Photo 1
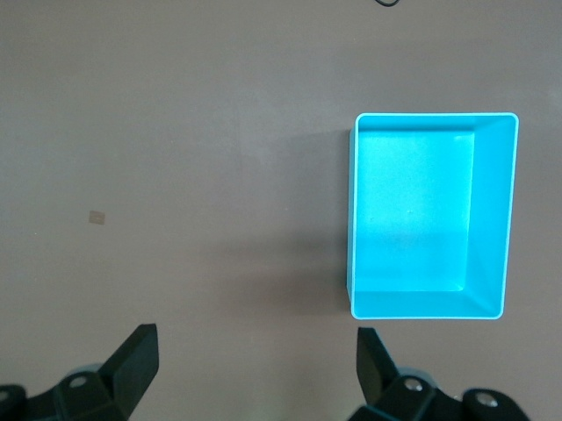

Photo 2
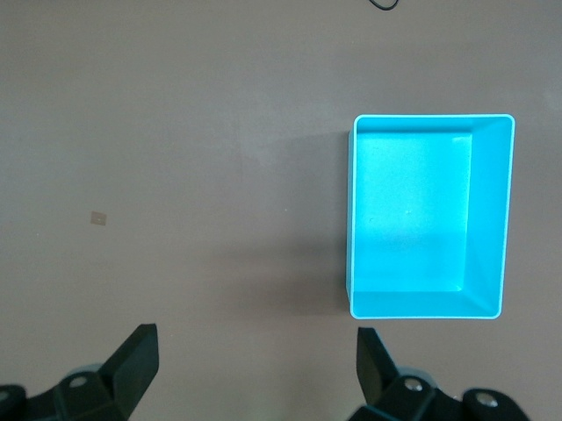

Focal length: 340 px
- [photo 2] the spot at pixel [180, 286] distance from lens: 642 millimeters
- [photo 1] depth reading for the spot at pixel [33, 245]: 632 millimeters
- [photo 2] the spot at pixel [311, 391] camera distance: 659 millimeters
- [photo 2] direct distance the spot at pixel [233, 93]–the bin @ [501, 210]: 485 millimeters
